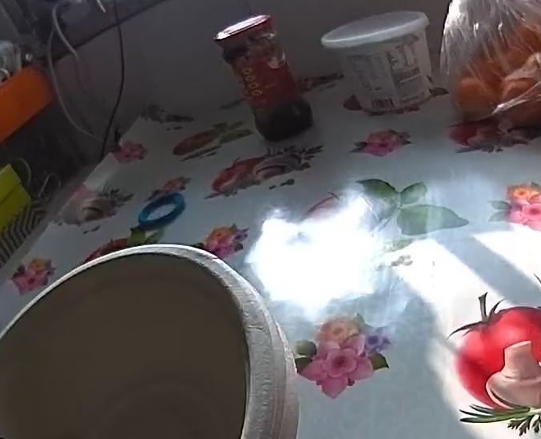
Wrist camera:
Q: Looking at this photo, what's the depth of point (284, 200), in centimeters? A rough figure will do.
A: 43 cm.
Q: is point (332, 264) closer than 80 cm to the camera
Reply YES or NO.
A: YES.
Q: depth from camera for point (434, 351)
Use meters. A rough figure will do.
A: 0.24 m.
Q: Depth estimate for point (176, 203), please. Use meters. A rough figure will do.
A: 0.51 m.
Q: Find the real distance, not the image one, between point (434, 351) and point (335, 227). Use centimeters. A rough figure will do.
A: 15 cm.
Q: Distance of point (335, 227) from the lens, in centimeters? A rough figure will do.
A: 37 cm.
